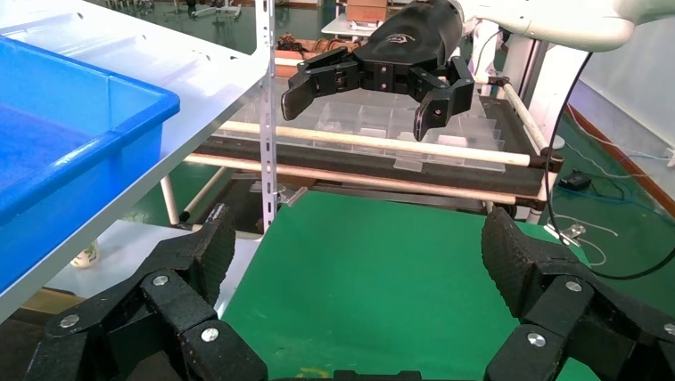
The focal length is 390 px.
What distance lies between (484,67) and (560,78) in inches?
10.71

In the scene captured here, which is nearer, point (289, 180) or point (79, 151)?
point (79, 151)

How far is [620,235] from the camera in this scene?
204.2 centimetres

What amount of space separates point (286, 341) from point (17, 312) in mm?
477

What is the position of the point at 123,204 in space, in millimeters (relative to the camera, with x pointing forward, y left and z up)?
(315, 174, -11)

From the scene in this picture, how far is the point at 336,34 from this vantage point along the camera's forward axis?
285.3cm

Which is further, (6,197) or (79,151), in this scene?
(79,151)

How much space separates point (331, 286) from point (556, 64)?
4.374 ft

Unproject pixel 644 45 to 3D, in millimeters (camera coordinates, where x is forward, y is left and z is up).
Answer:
(2647, -2107, 996)

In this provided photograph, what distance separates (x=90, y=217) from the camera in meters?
0.28

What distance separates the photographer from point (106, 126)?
384 mm

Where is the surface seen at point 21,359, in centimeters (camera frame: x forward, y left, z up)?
(57.1, 47.0, -25.2)

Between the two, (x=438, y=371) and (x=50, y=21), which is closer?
(x=438, y=371)

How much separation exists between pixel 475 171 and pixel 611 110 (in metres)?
2.58

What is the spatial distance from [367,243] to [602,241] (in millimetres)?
1863

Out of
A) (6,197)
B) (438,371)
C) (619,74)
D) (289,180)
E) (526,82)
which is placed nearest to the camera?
(6,197)

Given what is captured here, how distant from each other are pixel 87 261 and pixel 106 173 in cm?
60.3

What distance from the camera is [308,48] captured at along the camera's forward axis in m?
1.62

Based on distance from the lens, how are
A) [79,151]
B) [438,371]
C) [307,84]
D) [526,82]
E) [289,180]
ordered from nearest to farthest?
1. [79,151]
2. [307,84]
3. [438,371]
4. [289,180]
5. [526,82]

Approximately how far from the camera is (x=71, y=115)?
396mm

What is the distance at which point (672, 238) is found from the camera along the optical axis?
2.05 m

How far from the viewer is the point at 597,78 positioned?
3079mm

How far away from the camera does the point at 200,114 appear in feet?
1.55
